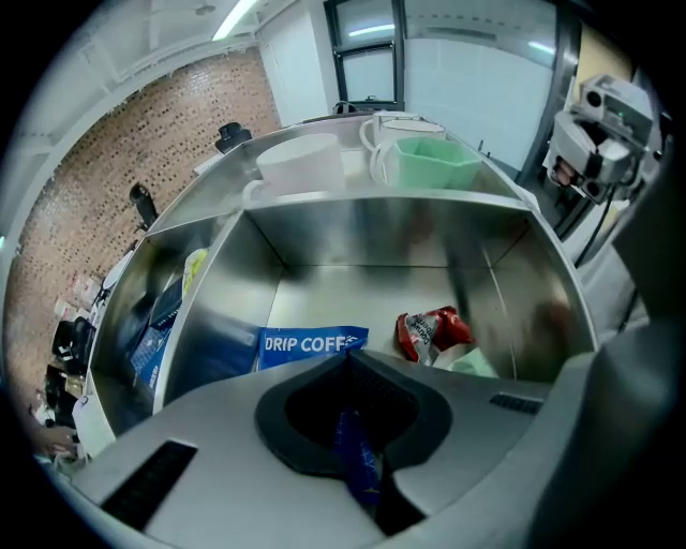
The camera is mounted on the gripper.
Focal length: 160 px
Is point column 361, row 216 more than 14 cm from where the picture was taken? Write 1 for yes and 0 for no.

0

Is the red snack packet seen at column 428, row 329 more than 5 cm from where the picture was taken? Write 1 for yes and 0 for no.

1

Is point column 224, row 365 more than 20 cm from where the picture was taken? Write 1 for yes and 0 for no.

0

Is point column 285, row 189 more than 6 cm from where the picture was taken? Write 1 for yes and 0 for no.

1

